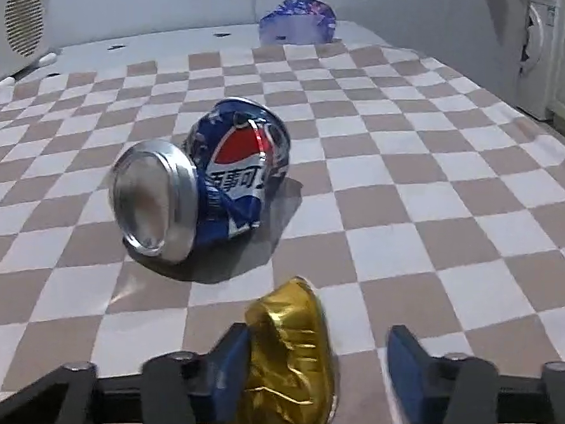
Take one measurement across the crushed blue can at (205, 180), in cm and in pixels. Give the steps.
Actual size ≈ 10.1 cm
Endpoints: (120, 225), (289, 138)
Size in pixels = √((289 − 120)² + (225 − 138)²) = 190 px
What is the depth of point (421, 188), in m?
0.29
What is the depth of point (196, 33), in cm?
75.7
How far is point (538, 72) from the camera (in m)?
2.39
